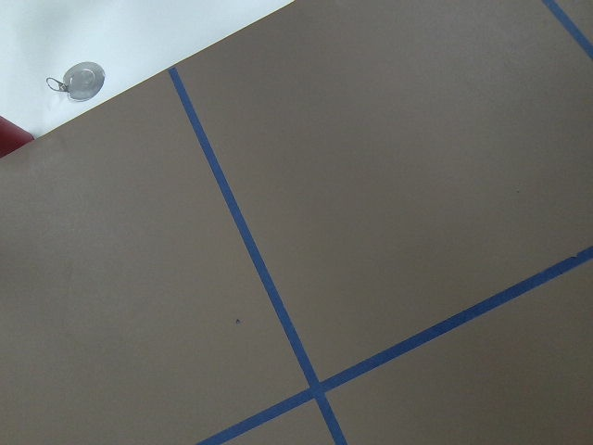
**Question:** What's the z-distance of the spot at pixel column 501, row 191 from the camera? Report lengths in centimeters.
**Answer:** 42.2 cm.

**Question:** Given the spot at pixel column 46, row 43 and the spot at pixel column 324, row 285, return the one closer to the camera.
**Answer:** The spot at pixel column 324, row 285.

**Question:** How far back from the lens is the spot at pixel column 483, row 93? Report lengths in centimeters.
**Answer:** 44.9 cm.

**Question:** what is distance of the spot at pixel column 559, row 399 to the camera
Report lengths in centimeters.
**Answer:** 37.2 cm.

